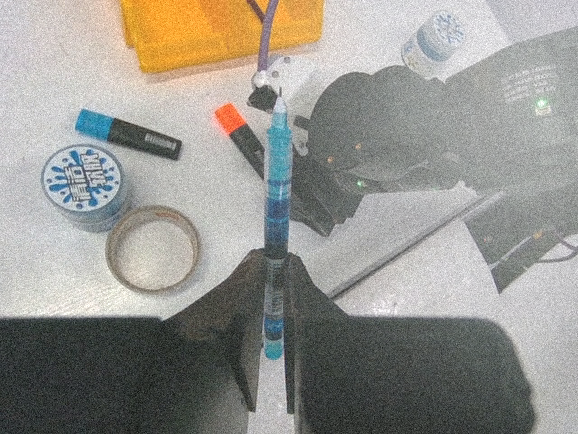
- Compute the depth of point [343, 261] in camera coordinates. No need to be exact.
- I'd estimate 44 centimeters.
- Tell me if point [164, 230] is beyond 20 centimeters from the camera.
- Yes
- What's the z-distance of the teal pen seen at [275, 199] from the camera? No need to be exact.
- About 13 centimeters.
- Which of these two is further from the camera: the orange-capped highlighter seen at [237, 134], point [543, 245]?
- I think point [543, 245].
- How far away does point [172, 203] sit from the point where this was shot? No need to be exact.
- Roughly 39 centimeters from the viewpoint.
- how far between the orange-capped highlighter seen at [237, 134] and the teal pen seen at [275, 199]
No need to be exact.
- About 31 centimeters apart.
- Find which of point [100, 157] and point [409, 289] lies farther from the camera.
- Point [409, 289] is further.
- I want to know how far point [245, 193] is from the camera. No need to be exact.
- It's roughly 42 centimeters from the lens.
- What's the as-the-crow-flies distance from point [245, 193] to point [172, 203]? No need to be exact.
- Estimated: 8 centimeters.
